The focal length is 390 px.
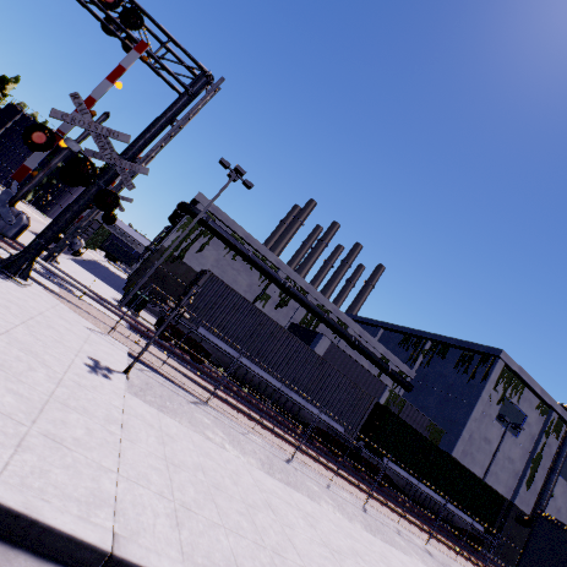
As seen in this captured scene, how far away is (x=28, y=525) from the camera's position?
3969 millimetres

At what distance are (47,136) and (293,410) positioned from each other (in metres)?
16.6

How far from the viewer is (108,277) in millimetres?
36961

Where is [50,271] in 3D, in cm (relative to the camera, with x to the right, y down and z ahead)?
(-975, -62, 1770)

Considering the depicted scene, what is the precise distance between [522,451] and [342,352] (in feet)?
74.6

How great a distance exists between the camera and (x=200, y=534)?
563 cm

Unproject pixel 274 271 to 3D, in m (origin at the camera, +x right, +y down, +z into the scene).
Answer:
(-0.65, -1.32, 38.33)

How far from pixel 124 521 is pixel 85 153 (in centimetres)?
951

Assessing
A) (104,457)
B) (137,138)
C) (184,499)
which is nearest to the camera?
(104,457)

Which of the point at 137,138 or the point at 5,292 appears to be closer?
the point at 5,292

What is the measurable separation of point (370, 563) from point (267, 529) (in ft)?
12.3

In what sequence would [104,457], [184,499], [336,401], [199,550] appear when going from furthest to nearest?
[336,401] → [184,499] → [104,457] → [199,550]

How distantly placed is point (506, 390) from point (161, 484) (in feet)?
132

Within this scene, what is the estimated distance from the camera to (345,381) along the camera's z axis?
890 inches

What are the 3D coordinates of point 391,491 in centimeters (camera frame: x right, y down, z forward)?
(726, 1361, 2662)

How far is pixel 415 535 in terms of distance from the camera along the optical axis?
716 inches

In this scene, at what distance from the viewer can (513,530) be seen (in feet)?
127

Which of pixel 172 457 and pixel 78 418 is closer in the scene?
pixel 78 418

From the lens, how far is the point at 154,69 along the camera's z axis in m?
13.3

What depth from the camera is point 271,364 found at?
21125mm

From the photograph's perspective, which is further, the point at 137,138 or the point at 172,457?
the point at 137,138

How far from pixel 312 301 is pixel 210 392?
25789 mm

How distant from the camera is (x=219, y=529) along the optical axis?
613cm
